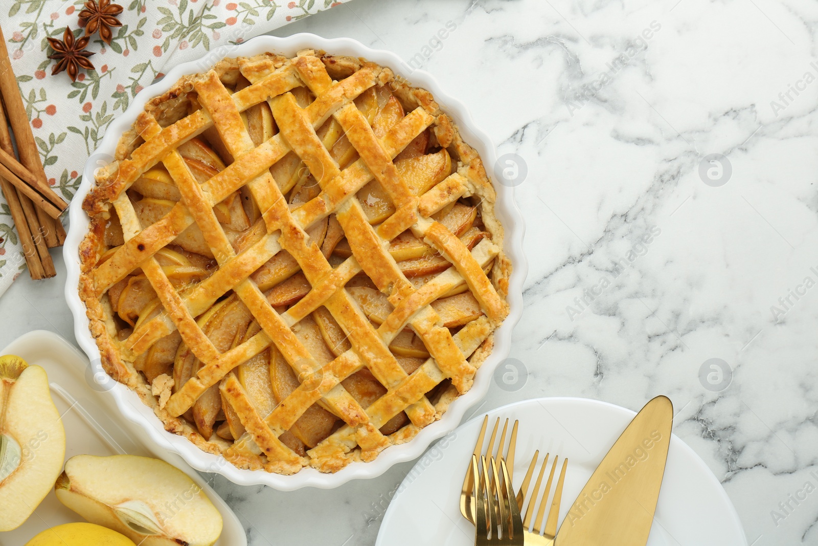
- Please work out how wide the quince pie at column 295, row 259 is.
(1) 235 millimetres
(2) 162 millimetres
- (1) 235 millimetres
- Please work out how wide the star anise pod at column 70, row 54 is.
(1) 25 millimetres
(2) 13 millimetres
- (1) 25 millimetres
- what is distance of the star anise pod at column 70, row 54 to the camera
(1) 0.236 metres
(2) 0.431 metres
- (2) 0.431 metres
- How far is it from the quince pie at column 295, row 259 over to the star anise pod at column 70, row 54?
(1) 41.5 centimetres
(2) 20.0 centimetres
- (2) 20.0 centimetres
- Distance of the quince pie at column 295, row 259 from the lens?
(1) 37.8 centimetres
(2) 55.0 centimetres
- (1) 37.8 centimetres
